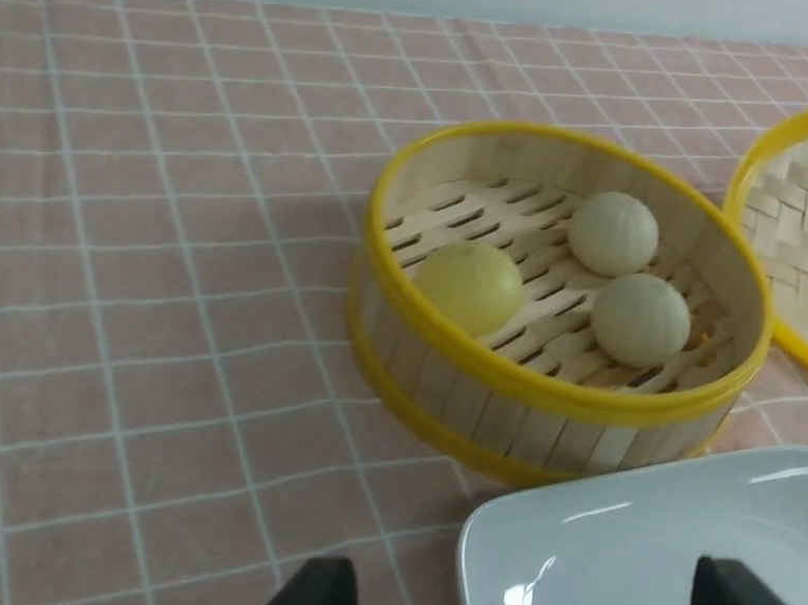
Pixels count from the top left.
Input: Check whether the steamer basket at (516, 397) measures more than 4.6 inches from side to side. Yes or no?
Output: yes
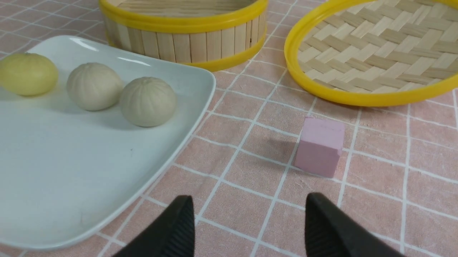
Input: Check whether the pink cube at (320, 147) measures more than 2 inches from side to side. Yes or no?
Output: no
